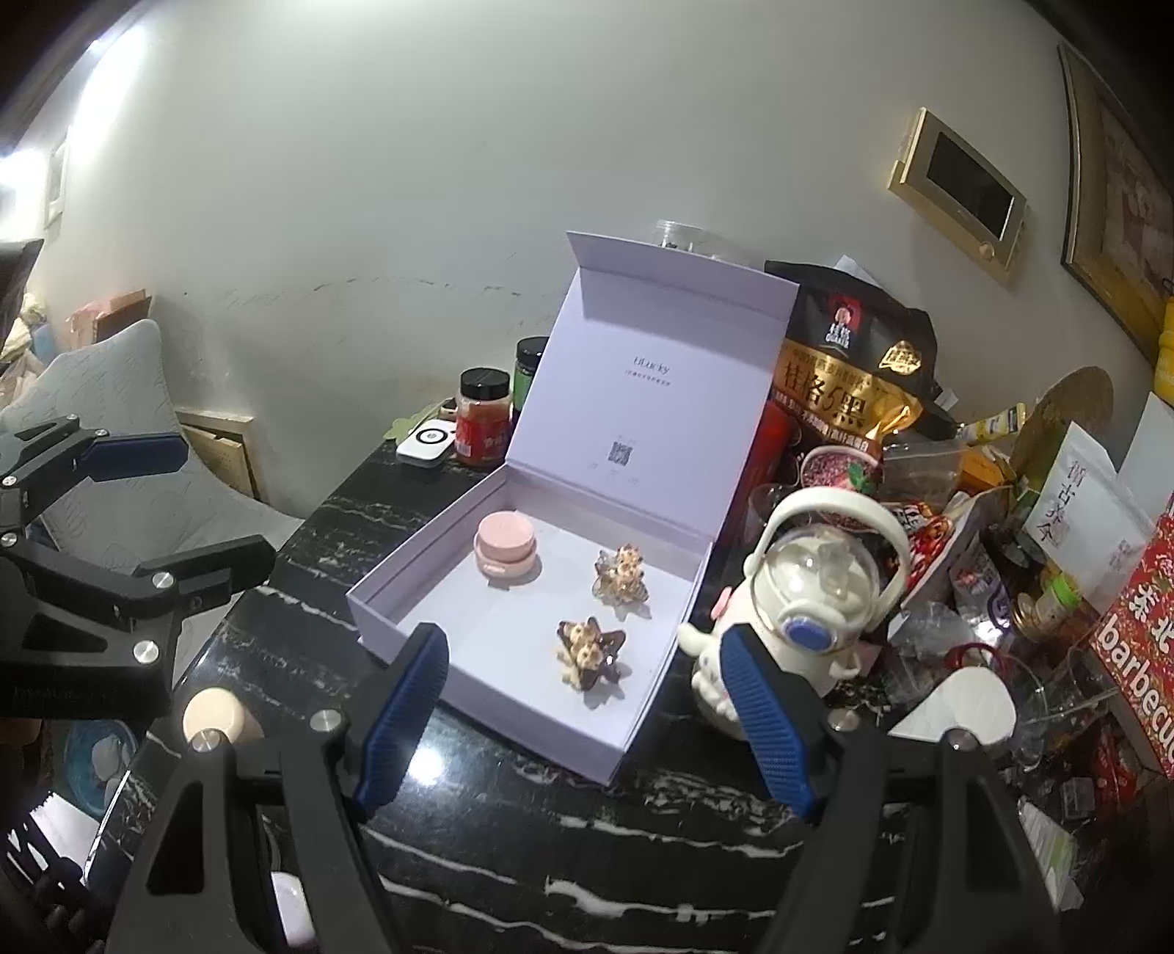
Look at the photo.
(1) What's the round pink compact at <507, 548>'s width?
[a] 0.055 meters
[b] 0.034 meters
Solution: a
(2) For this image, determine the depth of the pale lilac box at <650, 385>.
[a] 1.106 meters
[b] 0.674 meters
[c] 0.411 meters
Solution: c
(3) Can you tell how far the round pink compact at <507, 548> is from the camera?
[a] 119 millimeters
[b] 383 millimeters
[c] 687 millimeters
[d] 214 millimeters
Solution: b
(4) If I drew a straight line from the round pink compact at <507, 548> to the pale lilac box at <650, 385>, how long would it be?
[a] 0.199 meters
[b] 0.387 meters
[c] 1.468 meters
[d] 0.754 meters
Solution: a
